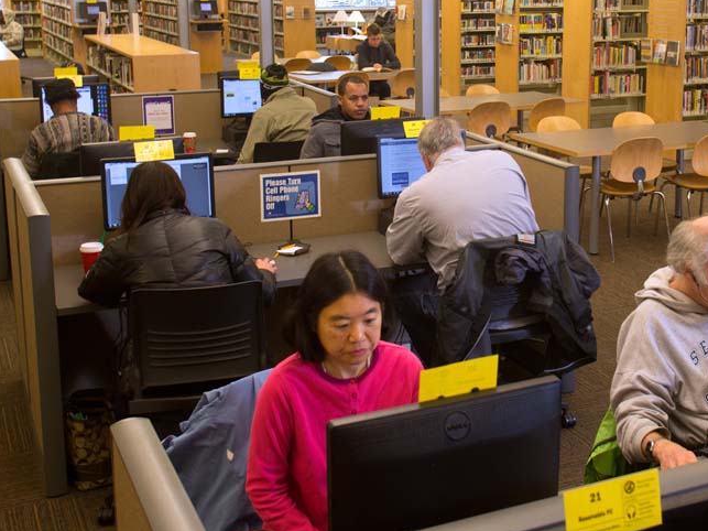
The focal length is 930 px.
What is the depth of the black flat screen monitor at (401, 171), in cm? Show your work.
Opposite edges: (393, 137), (393, 198)
Actual size ≈ 30.3 cm
Size in the image = 198 - 137 = 61 px
Depth = focal length · actual size / size in the image = 930 · 30.3 / 61 = 462.0 cm
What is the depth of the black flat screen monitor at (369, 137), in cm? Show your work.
Opposite edges: (340, 139), (405, 133)
Actual size ≈ 34.7 cm
Size in the image = √((405 - 340)² + (139 - 133)²) = 65 px
Depth = focal length · actual size / size in the image = 930 · 34.7 / 65 = 496.5 cm
